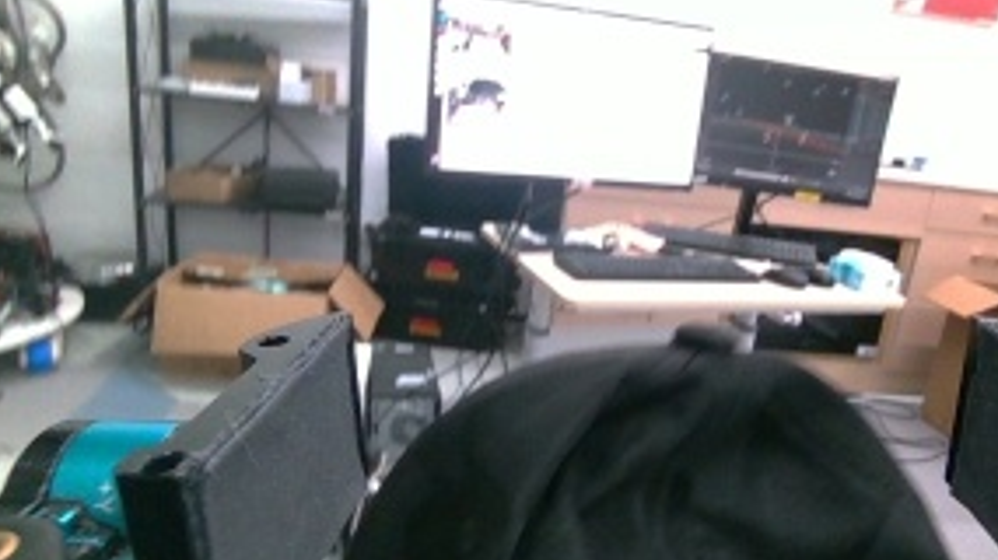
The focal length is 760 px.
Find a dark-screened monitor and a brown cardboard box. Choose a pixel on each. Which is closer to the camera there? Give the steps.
Dark-screened monitor: pixel (796, 120), depth ≈ 181.2 cm
Brown cardboard box: pixel (229, 295), depth ≈ 219.3 cm
Comparison: 181.2 < 219.3
Closer to the camera: dark-screened monitor
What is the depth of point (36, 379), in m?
2.204
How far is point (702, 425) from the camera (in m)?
0.182
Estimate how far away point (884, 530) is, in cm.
20.8
